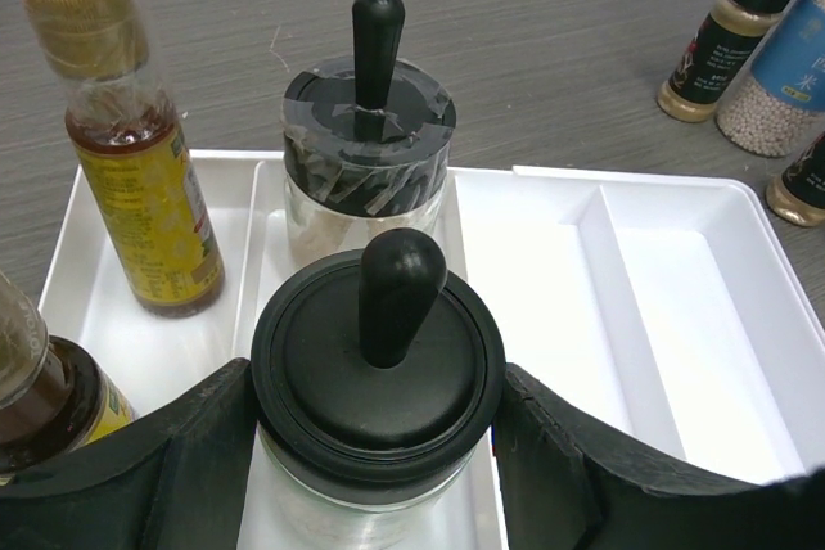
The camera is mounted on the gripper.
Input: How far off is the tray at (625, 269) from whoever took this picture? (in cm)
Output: roughly 27.2cm
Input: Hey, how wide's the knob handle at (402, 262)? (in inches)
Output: roughly 0.6in
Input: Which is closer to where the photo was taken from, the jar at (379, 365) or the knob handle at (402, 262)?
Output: the knob handle
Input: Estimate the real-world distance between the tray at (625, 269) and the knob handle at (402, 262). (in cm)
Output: roughly 20.9cm
